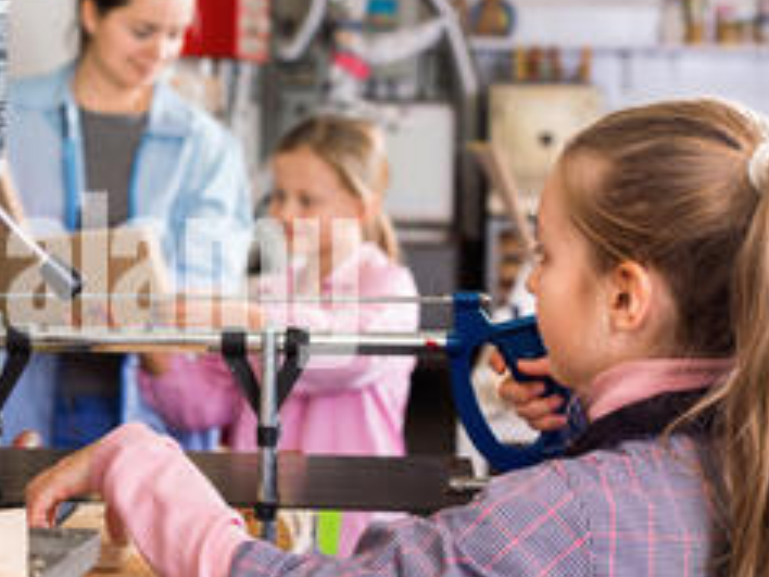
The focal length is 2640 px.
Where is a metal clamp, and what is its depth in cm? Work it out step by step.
Position in the image: (268, 402)
Edge pixels: (265, 330), (268, 536)
Apparent size = sqrt((268 - 265)^2 + (536 - 330)^2) = 206 px
Real size ≈ 16.3 cm
Depth = focal length * real size / apparent size = 2640 * 16.3 / 206 = 208.9 cm
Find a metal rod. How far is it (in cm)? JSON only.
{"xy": [131, 337], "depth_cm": 212.6}
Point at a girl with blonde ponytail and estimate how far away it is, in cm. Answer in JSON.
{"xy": [643, 497], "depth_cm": 169.0}
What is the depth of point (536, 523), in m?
1.657
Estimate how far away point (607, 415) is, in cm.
176.5
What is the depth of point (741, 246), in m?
1.741
